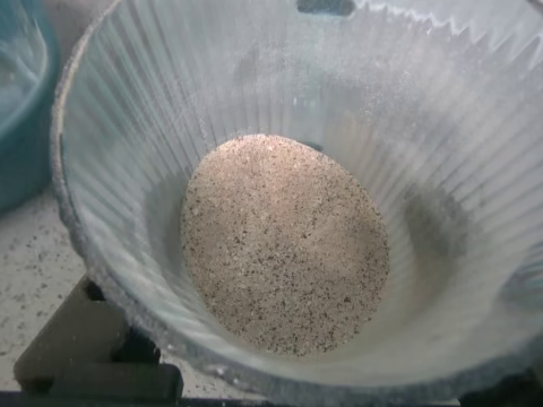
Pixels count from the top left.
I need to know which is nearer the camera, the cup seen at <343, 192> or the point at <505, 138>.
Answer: the point at <505, 138>
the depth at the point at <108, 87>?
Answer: around 8.9 cm
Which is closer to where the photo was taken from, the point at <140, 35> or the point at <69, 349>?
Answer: the point at <69, 349>
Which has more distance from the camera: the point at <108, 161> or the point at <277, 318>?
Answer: the point at <277, 318>
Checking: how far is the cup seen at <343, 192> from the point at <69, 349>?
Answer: around 10.3 cm
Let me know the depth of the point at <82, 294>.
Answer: around 7.9 cm
